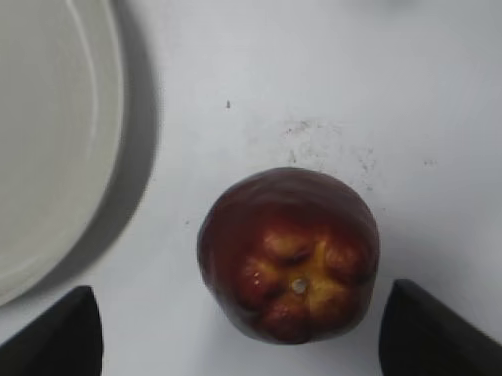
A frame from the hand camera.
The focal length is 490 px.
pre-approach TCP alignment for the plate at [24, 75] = 6.7 cm to the left; 5.1 cm up
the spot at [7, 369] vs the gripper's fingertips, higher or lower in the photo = lower
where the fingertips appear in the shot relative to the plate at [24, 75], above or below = below
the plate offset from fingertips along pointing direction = 6.1 cm
